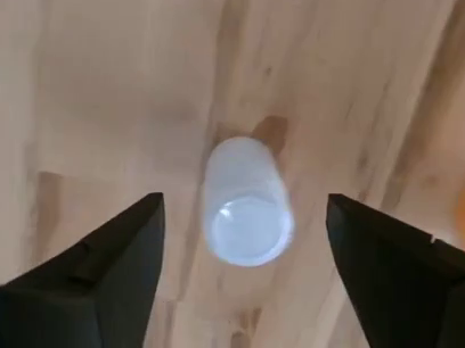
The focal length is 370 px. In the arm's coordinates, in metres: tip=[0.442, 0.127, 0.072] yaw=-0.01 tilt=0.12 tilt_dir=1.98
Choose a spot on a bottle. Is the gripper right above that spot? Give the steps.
Bottle: at (246, 215)
Going straight down, the gripper lands at: (247, 182)
Offset right in the image ≈ 0.000 m
Offset up in the image ≈ -0.010 m
Image right, in the arm's axes = (cos(yaw), sin(yaw)) = (cos(-0.01), sin(-0.01)) = (1.000, -0.010)
Image up, in the arm's axes = (-sin(yaw), cos(yaw)) = (0.010, 1.000)
Move = offset right · image right + offset up · image up = 0.000 · (1.000, -0.010) + (-0.010) · (0.010, 1.000) = (0.000, -0.010) m
New position = tip + move = (0.442, 0.127) + (0.000, -0.010) = (0.442, 0.117) m
Length of the move = √(0.000² + (-0.010)²) = 0.010 m
Lined up (within 0.02 m)? 0.010 < 0.02, so yes
